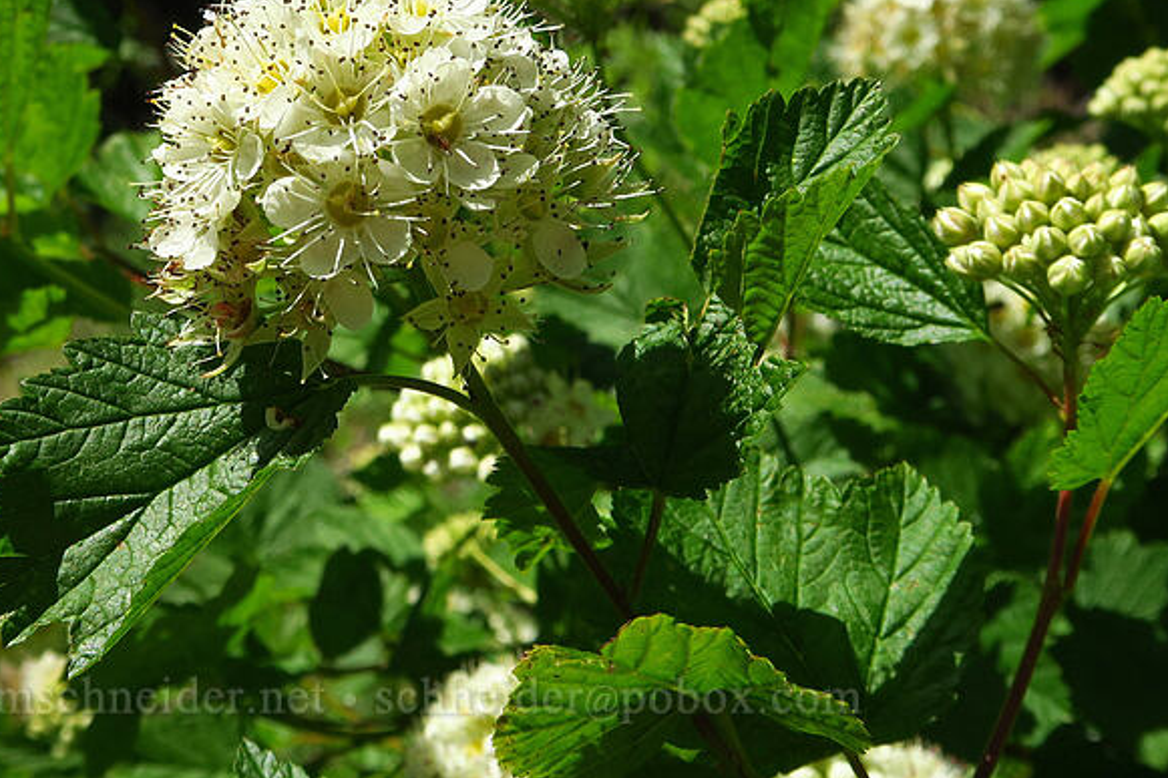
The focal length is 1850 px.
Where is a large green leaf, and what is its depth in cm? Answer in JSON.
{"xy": [117, 483], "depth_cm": 17.6}
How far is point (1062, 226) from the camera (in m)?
0.195
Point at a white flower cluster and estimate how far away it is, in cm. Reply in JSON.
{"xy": [376, 155], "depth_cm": 17.3}
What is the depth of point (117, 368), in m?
0.181
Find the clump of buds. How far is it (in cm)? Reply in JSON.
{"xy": [1068, 232], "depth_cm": 19.5}
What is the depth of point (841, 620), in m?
0.190
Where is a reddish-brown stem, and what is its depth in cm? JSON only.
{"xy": [1018, 684], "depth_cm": 18.9}
